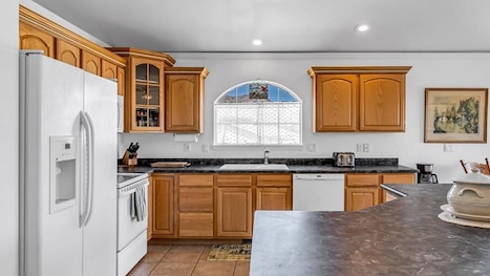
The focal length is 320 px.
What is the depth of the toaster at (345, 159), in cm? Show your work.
Edges: (333, 159), (355, 159)
Real size ≈ 27.9 cm
Apparent size = 355 - 333 = 22 px
Depth = focal length · real size / apparent size = 320 · 27.9 / 22 = 405.8 cm
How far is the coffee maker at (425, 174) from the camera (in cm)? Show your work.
Edges: (417, 177), (437, 177)
Real size ≈ 25.9 cm
Apparent size = 437 - 417 = 20 px
Depth = focal length · real size / apparent size = 320 · 25.9 / 20 = 414.4 cm
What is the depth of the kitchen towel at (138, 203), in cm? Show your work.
Edges: (138, 185), (138, 221)
Real size ≈ 35.4 cm
Apparent size = 221 - 185 = 36 px
Depth = focal length · real size / apparent size = 320 · 35.4 / 36 = 314.7 cm
